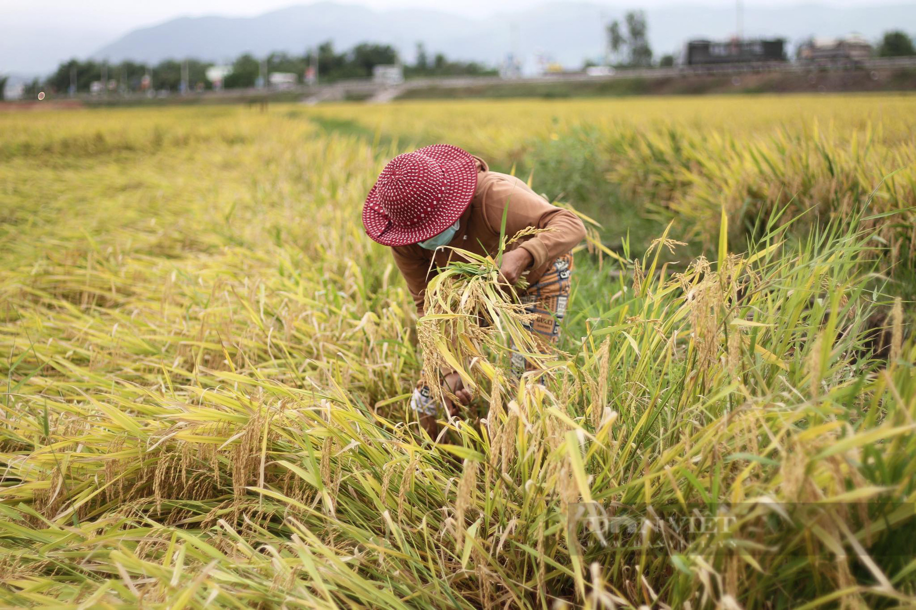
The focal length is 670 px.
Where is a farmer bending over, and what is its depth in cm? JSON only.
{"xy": [470, 224], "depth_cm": 184.2}
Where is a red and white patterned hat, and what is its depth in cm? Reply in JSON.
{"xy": [419, 195], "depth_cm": 164.2}
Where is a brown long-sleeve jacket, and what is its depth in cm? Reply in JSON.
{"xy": [488, 230], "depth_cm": 181.0}
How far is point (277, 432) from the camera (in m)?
1.526
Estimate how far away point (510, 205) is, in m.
1.741
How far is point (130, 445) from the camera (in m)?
1.545
